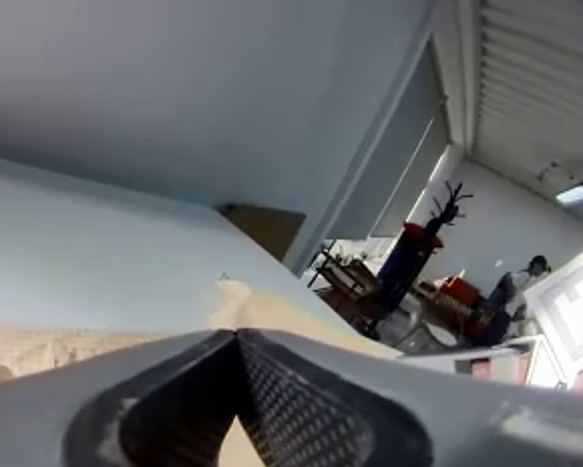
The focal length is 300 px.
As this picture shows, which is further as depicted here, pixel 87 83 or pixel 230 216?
pixel 230 216

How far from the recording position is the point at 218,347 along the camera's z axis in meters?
0.098

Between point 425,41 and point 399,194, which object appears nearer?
point 425,41

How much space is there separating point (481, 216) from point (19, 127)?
602.9 cm

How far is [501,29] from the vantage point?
1.947 metres

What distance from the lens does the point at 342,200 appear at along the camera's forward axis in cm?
177.1

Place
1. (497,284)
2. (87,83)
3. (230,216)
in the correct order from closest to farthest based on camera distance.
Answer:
1. (87,83)
2. (230,216)
3. (497,284)

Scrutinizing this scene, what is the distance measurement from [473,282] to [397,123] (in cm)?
401.5

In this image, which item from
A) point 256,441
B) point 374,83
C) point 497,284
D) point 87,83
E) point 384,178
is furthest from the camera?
point 497,284

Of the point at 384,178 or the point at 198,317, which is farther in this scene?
the point at 384,178

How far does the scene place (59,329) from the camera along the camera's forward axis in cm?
22.0

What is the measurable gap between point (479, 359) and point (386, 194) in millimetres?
3139

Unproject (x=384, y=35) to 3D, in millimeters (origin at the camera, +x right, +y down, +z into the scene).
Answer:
(477, -914, 1248)

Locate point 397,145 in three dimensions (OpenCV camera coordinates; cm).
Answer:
(97.7, -77.0, 266.7)

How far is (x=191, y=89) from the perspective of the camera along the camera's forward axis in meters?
0.671

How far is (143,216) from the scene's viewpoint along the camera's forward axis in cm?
50.6

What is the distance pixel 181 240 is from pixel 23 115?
1.311ft

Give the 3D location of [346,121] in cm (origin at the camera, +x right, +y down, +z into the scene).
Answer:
(27.5, -52.5, 139.1)

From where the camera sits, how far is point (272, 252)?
1469 millimetres

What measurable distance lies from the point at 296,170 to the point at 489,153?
5014mm

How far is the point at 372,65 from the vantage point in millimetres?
1309

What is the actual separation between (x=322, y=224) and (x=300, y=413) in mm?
1726

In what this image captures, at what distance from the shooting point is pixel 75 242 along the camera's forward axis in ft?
1.087
